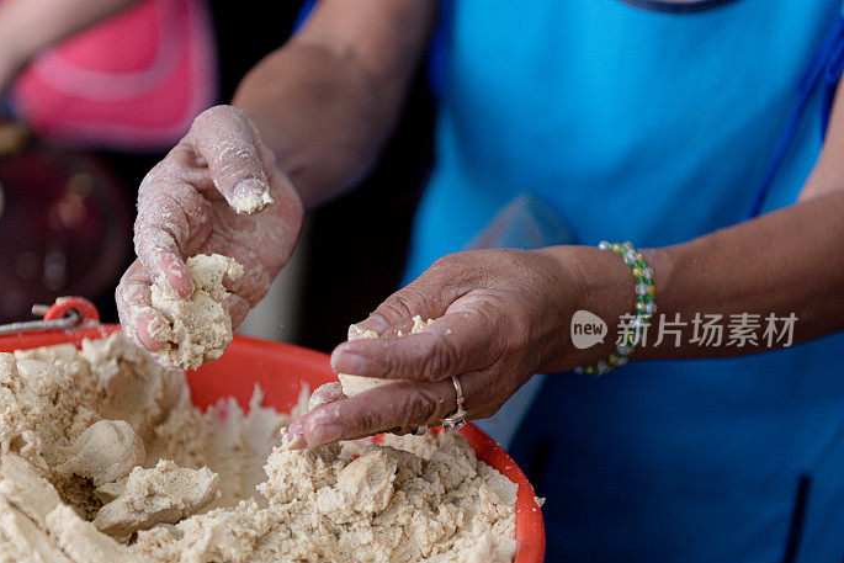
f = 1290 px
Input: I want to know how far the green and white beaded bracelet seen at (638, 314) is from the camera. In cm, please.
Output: 65.6 centimetres
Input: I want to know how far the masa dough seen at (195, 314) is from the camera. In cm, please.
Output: 59.8 centimetres
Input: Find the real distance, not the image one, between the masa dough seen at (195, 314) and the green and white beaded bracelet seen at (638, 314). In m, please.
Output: 0.226 metres
